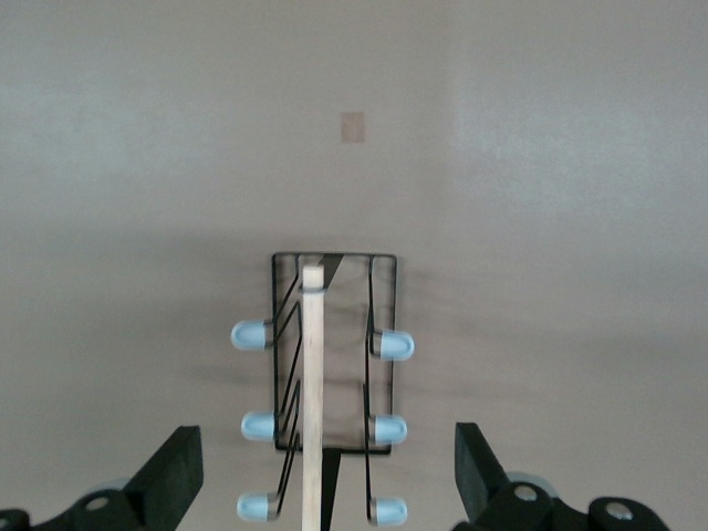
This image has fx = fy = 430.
**Can you tell how far the wooden handle is from the camera?**
About 291 millimeters

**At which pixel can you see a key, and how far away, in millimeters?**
I can't see the key here.

